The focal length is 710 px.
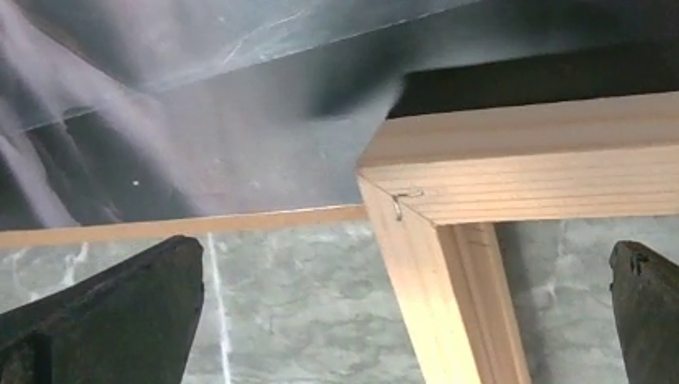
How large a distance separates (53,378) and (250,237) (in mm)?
111

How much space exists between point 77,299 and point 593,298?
119mm

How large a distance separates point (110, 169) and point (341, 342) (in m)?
0.084

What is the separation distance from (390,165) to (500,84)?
0.029 m

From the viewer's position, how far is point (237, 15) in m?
0.160

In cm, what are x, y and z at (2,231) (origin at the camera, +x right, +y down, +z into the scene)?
(-10.7, 1.2, 24.2)

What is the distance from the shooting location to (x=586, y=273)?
0.552 feet

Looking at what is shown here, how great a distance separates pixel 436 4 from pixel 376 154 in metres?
0.033

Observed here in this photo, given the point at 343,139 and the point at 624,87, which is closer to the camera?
the point at 624,87

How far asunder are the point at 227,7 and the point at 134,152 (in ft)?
0.186

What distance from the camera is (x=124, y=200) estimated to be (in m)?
0.210

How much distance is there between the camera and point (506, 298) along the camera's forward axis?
175 mm

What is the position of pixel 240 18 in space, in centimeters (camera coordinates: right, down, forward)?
(-2.1, -3.8, 16.0)

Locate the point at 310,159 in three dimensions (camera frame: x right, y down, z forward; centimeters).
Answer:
(-0.6, -0.8, 17.6)

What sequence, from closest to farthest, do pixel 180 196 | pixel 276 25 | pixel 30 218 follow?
pixel 276 25, pixel 180 196, pixel 30 218

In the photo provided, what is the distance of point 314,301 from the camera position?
0.213 meters

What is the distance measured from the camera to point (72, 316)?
0.340 feet

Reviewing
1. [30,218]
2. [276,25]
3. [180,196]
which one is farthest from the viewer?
[30,218]

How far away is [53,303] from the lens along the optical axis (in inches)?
4.32

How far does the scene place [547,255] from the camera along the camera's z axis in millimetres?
170

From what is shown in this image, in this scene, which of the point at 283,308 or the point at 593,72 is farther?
the point at 283,308

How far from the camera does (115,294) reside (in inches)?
4.51

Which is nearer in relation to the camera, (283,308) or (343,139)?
(343,139)
